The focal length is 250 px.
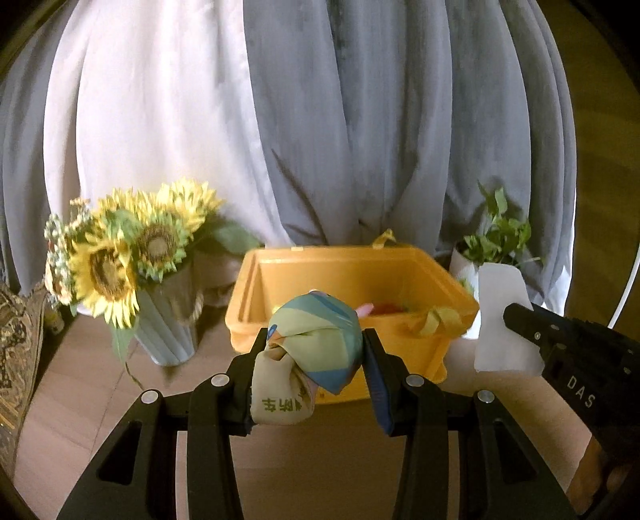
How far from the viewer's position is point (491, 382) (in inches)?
11.74

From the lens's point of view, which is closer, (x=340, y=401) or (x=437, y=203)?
(x=340, y=401)

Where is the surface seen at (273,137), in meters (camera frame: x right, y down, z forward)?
(-0.076, -0.237, 0.384)

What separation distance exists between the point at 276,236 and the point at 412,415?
1.339 ft

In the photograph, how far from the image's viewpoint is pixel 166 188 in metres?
0.27

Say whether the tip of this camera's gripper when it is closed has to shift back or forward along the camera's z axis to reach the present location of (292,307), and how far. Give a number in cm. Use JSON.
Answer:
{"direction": "back", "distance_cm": 3.2}

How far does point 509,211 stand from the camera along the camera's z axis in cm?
37.7

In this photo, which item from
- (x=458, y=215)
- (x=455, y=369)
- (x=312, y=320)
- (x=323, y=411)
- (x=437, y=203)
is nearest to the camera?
(x=312, y=320)

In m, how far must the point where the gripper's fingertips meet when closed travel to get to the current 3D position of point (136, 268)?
0.18

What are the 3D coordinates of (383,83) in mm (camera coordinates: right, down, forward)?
(111, -314, 310)

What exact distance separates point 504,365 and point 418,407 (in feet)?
0.41

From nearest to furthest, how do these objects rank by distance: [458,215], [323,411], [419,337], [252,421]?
[252,421], [419,337], [323,411], [458,215]

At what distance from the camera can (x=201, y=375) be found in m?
0.32

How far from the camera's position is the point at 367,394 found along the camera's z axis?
0.29 meters

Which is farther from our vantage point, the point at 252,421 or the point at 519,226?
the point at 519,226

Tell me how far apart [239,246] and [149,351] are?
22.0 centimetres

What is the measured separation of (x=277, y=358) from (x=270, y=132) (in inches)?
16.22

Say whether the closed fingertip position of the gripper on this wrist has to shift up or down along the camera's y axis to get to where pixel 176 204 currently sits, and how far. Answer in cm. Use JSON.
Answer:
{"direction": "up", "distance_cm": 12.0}

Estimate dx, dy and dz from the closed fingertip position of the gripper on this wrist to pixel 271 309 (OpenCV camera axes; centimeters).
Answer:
(-7.7, 2.9, 28.0)

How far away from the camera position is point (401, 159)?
39.6 cm

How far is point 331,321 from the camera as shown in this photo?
9.6 cm

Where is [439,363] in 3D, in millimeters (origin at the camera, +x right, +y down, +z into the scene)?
(165, 125, 287)

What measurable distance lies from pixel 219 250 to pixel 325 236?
0.20 meters

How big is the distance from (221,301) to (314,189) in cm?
28.5

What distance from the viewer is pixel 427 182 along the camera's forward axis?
0.36 metres

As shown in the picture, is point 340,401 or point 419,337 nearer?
point 419,337

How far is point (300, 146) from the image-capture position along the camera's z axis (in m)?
0.35
